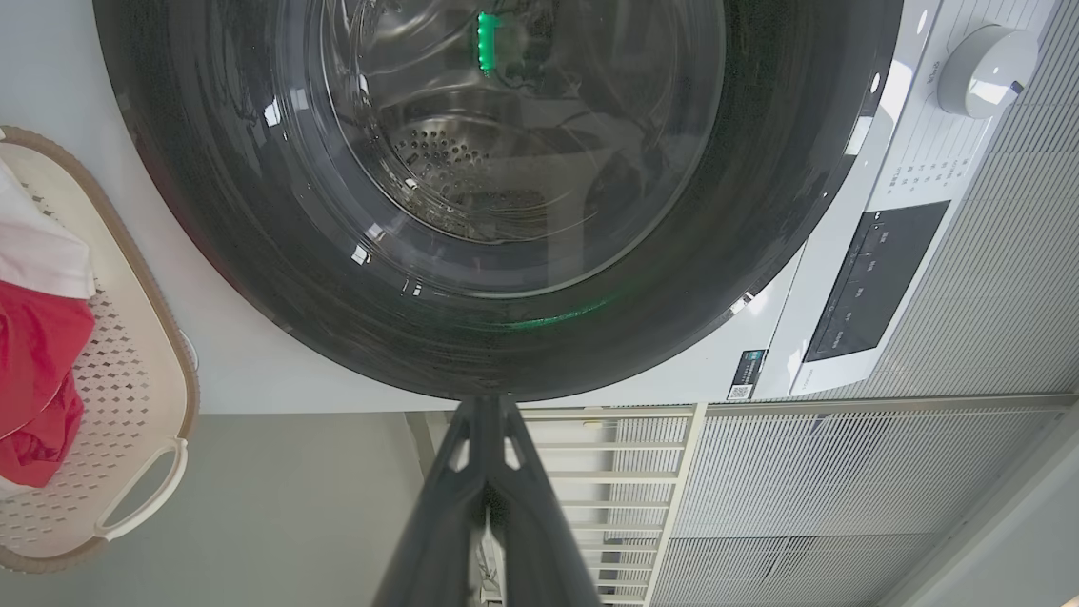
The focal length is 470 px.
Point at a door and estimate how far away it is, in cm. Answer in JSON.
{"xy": [257, 237], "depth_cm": 34.7}
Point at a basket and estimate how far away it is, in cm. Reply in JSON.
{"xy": [152, 381], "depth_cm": 45.0}
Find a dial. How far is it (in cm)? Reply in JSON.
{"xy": [985, 67], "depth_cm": 26.8}
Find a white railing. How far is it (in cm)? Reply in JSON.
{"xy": [638, 496], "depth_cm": 178.1}
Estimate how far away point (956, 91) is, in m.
0.289
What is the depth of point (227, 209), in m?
0.334
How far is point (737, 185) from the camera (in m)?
0.320
